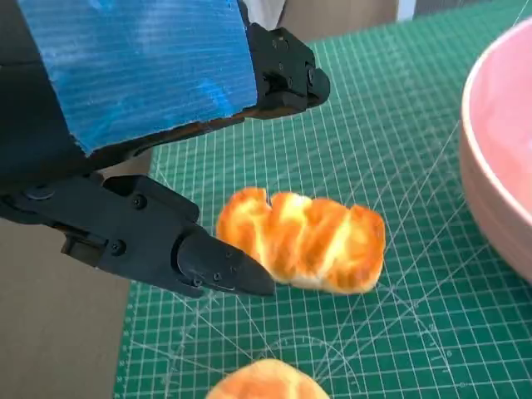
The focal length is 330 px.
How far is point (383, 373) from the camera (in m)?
0.192
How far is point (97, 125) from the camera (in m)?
0.055
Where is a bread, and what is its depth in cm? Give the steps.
Location: (318, 244)
Endpoints: (216, 227), (382, 254)
Size in pixels = √((382 - 216)² + (254 - 227)²) = 168 px
Actual size ≈ 10.8 cm
Depth = focal length · actual size / size in pixels = 330 · 10.8 / 168 = 21.2 cm
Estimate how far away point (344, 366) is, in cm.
19.9
